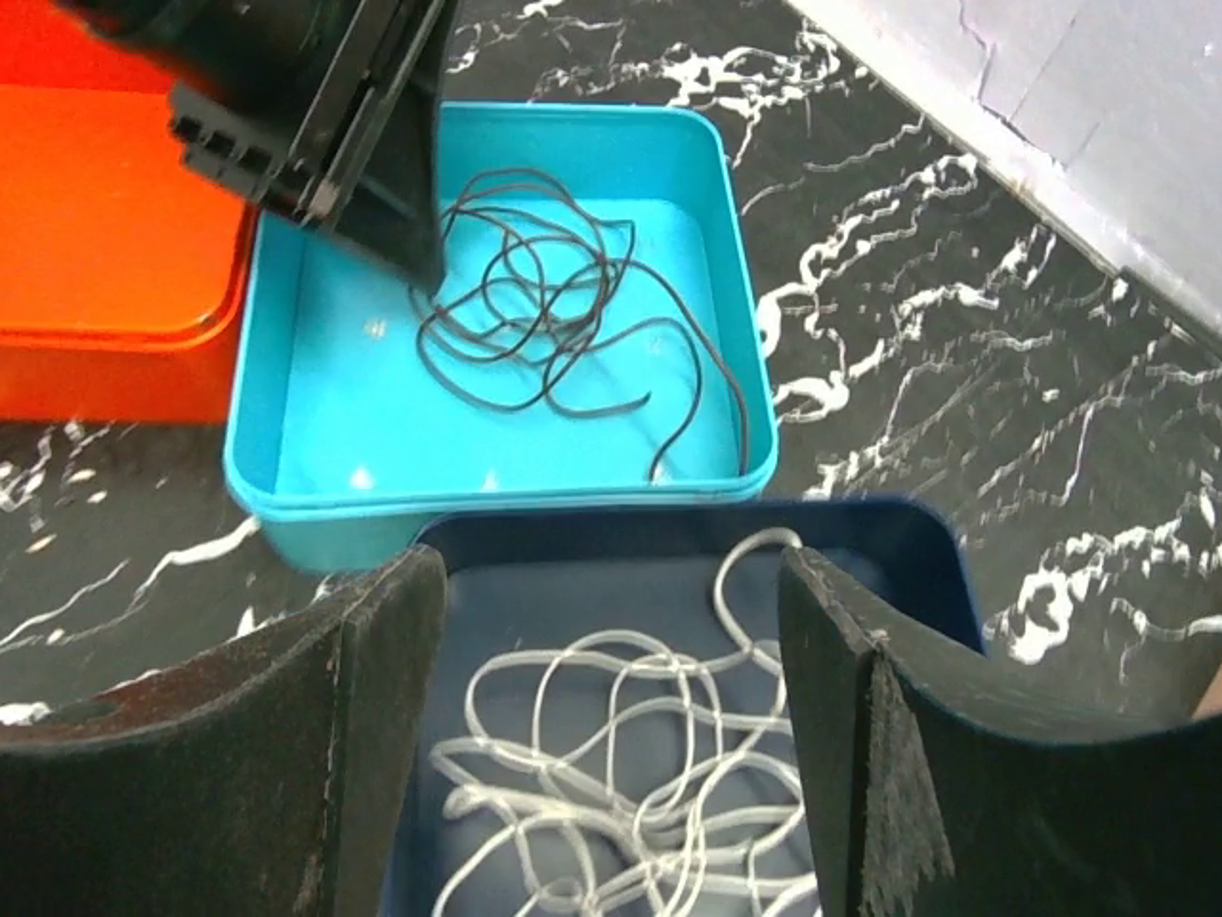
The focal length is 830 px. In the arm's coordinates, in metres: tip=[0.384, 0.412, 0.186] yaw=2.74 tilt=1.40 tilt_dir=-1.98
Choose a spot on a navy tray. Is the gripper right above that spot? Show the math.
Navy tray: at (566, 574)
Spot straight below the gripper: (580, 747)
Offset right in the picture: about -0.007 m
Offset up in the picture: about 0.063 m
Picture right, in the arm's axes = (cos(yaw), sin(yaw)) = (cos(2.74), sin(2.74)) = (-0.920, 0.391)
Picture up, in the arm's axes = (-sin(yaw), cos(yaw)) = (-0.391, -0.920)
Move = offset right * picture right + offset up * picture up = -0.007 * (-0.920, 0.391) + 0.063 * (-0.391, -0.920) = (-0.018, -0.061) m
Goal = tip + move = (0.384, 0.412) + (-0.018, -0.061) = (0.366, 0.351) m
Length of the move = sqrt((-0.018)^2 + (-0.061)^2) = 0.064 m
Lined up (within 0.02 m)? 0.064 >= 0.02, so no
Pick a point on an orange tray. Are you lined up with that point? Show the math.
Orange tray: at (42, 256)
Spot straight below the gripper: (580, 747)
Offset right in the picture: about -0.239 m
Offset up in the picture: about 0.199 m
Picture right, in the arm's axes = (cos(yaw), sin(yaw)) = (cos(2.74), sin(2.74)) = (-0.920, 0.391)
Picture up, in the arm's axes = (-sin(yaw), cos(yaw)) = (-0.391, -0.920)
Move = offset right * picture right + offset up * picture up = -0.239 * (-0.920, 0.391) + 0.199 * (-0.391, -0.920) = (0.142, -0.277) m
Goal = tip + move = (0.384, 0.412) + (0.142, -0.277) = (0.526, 0.135) m
Length of the move = sqrt(0.142^2 + (-0.277)^2) = 0.311 m
Lined up (within 0.02 m)? 0.311 >= 0.02, so no
